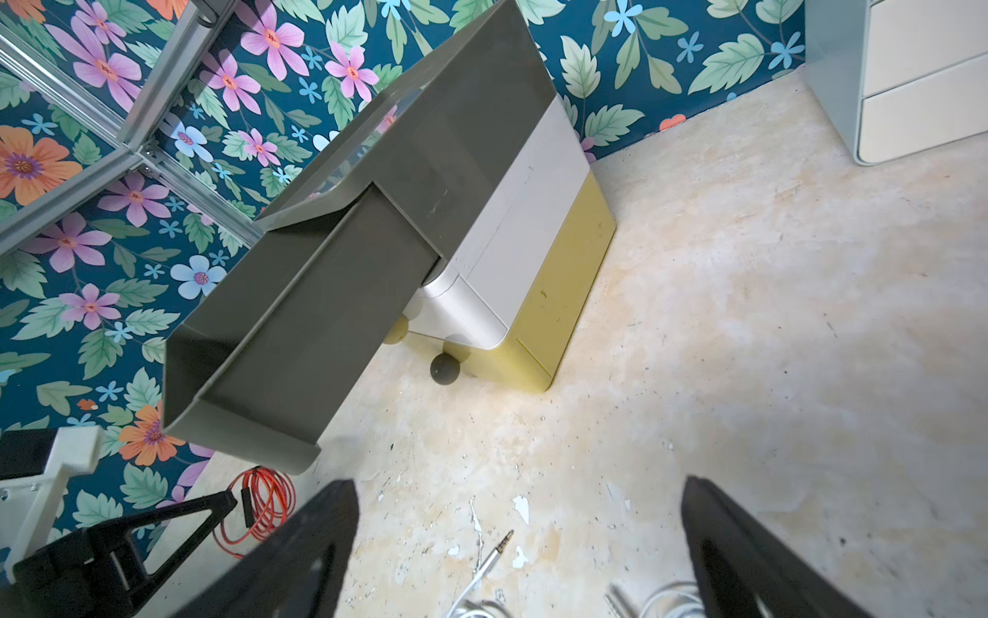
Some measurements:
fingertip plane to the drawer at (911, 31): 18.8 cm
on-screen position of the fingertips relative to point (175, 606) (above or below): Above
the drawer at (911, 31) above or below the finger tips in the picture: Above
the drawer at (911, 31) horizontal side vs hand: Right
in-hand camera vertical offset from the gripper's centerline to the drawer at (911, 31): Up 13.1 cm
